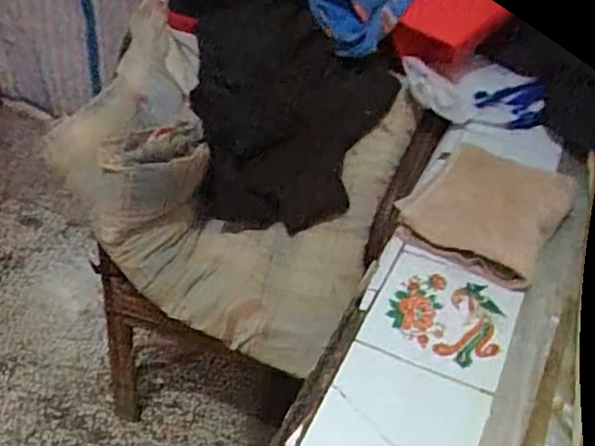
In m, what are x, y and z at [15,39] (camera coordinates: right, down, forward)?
(-0.999, -0.651, 2.264)

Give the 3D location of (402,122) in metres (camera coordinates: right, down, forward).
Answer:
(0.181, -0.174, 1.106)

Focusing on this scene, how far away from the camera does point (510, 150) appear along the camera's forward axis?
3.479 ft

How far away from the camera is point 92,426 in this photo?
1.448 metres

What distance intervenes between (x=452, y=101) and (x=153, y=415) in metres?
0.967

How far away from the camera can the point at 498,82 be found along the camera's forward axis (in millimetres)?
1139

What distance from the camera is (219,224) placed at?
112.1 centimetres

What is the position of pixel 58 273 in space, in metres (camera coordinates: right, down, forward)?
(-0.686, 0.144, 1.832)

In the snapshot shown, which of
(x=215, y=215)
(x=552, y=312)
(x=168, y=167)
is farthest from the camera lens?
(x=215, y=215)

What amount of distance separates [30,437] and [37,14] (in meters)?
1.354

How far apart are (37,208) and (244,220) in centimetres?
118.9

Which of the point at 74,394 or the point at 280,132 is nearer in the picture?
the point at 280,132

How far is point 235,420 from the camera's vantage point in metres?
1.512

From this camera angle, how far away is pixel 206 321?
1061 mm

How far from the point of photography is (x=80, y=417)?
1463mm

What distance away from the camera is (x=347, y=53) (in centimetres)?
113.9

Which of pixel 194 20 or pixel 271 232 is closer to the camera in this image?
pixel 271 232

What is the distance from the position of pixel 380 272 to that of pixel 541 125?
53.1 centimetres

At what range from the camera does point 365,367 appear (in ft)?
2.063

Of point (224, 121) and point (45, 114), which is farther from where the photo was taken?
point (45, 114)

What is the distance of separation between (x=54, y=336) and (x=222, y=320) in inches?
31.37

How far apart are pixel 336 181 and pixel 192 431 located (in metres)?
0.724

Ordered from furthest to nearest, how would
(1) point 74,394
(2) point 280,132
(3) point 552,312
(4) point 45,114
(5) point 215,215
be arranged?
(4) point 45,114 → (1) point 74,394 → (2) point 280,132 → (5) point 215,215 → (3) point 552,312
